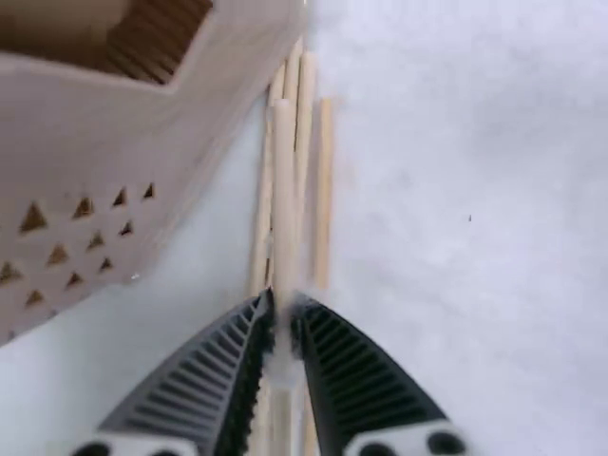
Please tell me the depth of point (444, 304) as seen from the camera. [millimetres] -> ~170 millimeters
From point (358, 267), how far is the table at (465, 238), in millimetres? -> ~42 millimeters
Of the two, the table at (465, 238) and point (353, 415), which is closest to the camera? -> Point (353, 415)
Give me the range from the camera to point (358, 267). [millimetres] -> ~172 millimeters
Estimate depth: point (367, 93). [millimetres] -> ~158 millimeters
